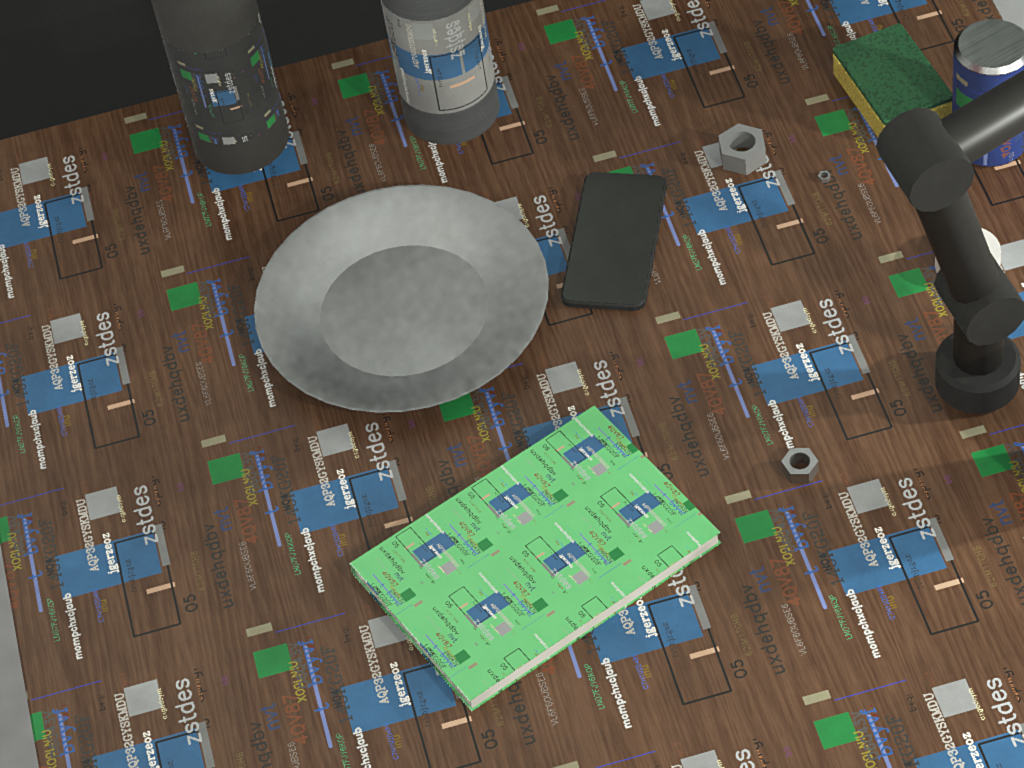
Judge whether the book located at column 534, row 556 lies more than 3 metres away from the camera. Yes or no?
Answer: no
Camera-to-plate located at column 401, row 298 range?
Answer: roughly 2.4 metres
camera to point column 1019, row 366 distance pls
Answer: roughly 2.2 metres
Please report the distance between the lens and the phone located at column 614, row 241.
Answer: roughly 2.4 metres
